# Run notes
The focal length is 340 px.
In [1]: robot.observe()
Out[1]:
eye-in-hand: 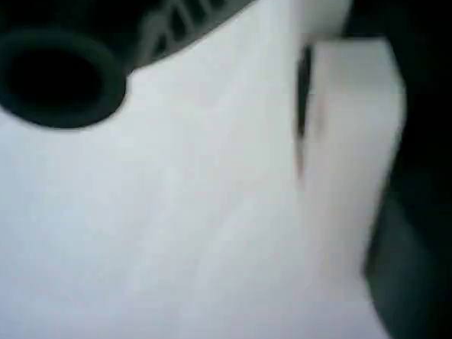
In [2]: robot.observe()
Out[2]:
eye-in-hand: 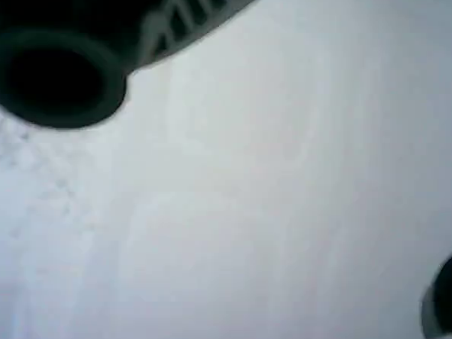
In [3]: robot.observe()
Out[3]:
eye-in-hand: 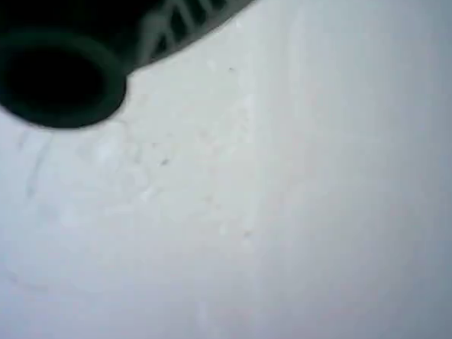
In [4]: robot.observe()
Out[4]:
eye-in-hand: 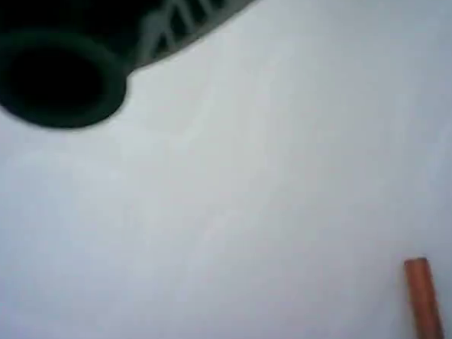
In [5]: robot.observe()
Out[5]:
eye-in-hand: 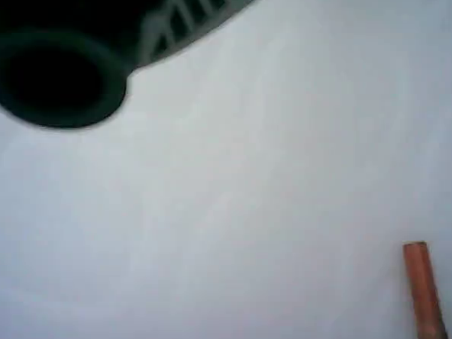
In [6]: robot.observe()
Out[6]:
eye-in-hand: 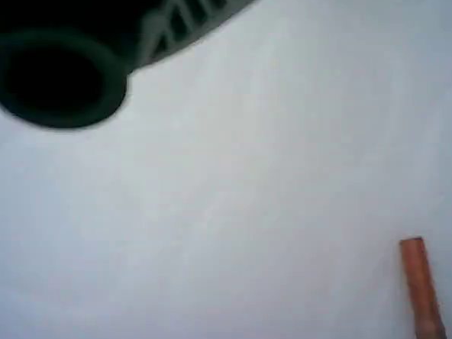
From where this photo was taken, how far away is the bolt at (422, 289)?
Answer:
Roughly 26.2cm from the viewpoint.
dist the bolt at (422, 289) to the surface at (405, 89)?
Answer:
~15.5cm
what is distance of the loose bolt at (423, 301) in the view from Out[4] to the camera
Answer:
Around 26.5cm.
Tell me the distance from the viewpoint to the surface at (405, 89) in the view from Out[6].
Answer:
Close to 26.9cm.
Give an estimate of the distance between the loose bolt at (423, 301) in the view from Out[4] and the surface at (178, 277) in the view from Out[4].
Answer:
roughly 19.0cm
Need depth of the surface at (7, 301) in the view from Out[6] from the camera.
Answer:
27.2cm.
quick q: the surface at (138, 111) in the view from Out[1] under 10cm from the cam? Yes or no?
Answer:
No
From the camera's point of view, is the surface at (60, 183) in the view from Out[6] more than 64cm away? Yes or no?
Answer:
No
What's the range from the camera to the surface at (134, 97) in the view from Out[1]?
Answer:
It's about 22.4cm away.
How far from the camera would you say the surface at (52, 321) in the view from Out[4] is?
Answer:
Around 27.6cm.
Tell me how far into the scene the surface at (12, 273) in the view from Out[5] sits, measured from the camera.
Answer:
That's 27.0cm.
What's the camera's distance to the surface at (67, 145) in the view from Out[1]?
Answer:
23.2cm, roughly.
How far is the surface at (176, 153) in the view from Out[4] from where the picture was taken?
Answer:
The camera is 26.5cm from the surface at (176, 153) in the view from Out[4].
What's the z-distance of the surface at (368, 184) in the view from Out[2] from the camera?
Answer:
I'd say 28.1cm.
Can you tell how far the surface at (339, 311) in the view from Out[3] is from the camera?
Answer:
28.8cm from the camera.
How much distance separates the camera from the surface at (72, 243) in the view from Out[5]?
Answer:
27.0cm, roughly.
